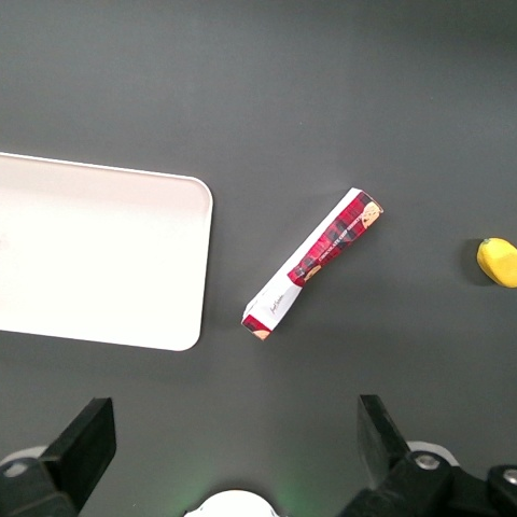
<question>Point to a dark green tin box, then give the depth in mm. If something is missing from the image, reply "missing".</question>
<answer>missing</answer>
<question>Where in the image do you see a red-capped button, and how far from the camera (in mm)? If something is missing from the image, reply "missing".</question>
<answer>missing</answer>
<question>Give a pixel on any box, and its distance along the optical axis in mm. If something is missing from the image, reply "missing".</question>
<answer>(311, 263), 552 mm</answer>
